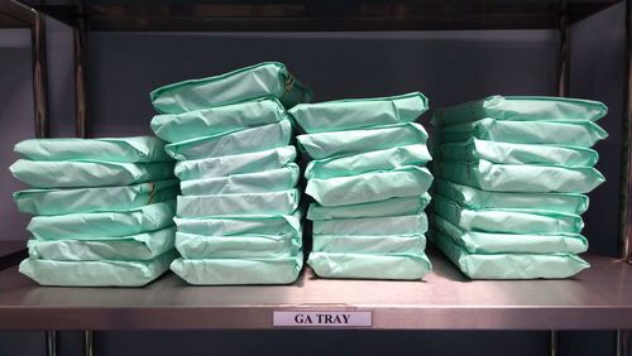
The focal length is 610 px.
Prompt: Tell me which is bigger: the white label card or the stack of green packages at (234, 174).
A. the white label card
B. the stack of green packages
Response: B

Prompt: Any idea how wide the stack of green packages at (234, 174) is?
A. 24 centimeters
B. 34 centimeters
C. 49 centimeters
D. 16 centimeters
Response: D

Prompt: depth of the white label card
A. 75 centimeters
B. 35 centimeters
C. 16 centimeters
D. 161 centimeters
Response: A

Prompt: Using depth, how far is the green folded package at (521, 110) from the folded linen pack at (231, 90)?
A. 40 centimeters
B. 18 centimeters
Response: A

